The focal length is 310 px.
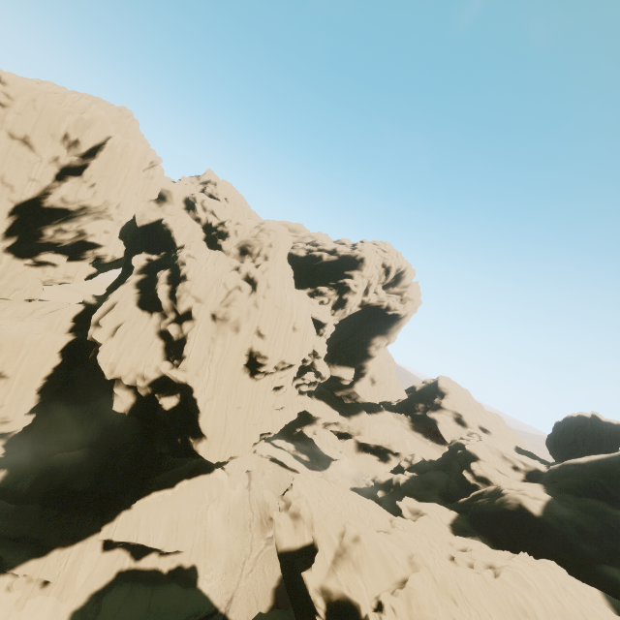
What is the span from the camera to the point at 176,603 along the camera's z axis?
111 feet

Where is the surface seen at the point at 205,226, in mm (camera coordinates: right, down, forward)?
(-18130, -14588, 53969)

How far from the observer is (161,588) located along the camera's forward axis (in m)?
34.2

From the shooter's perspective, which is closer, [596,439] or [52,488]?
[52,488]

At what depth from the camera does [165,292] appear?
1550 inches

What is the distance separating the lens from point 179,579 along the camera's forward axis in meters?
35.7

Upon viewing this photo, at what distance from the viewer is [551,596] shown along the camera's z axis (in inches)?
914

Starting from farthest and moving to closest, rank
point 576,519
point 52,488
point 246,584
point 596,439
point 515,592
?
point 596,439, point 246,584, point 576,519, point 52,488, point 515,592

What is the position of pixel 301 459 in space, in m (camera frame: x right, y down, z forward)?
(-1.65, 30.06, 62.25)

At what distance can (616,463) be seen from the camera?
129 feet

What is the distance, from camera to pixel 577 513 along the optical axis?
35.9m

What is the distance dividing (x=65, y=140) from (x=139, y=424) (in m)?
29.5

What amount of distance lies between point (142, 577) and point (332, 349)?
48616 mm

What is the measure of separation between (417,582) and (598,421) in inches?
2261

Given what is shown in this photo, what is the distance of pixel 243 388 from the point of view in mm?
39594

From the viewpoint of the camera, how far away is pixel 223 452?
3191 centimetres

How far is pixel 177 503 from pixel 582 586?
143 feet

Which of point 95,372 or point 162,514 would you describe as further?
point 162,514

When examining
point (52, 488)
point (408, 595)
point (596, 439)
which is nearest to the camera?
point (408, 595)

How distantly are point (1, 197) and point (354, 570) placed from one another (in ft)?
144

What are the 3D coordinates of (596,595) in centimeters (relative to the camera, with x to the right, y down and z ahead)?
(2317, 2309, 2509)

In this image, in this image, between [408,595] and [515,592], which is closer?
[408,595]

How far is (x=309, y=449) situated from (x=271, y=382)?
29.4m
